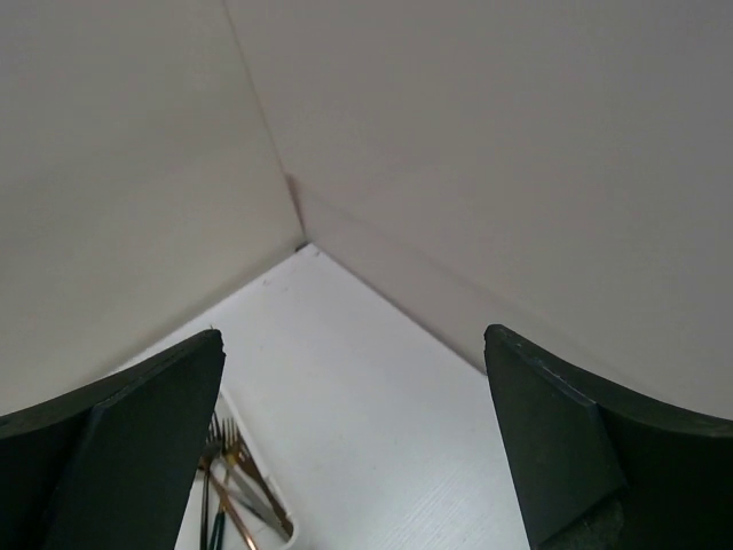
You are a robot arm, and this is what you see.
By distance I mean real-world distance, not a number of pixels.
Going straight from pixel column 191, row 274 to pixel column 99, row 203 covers 177mm.
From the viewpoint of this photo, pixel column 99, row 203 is 570mm away.
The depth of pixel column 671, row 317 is 326mm.
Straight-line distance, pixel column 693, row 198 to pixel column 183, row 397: 296mm.
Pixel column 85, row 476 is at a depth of 77mm.
